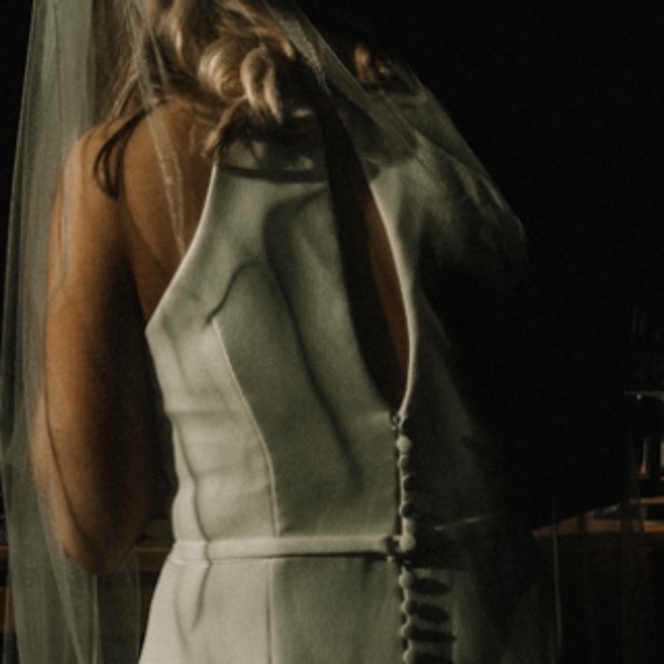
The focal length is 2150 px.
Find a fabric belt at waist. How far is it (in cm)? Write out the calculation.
Location: (278, 547)
Edge pixels: (168, 555), (389, 542)
Size in the image = sqrt((389 - 168)**2 + (555 - 542)**2) = 221 px
Actual size ~ 18.6 cm
Distance from the camera = focal length * actual size / size in the image = 2150 * 18.6 / 221 = 181.0 cm
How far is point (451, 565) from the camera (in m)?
1.827
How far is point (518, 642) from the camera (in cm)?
186.5
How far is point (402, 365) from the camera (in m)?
1.822
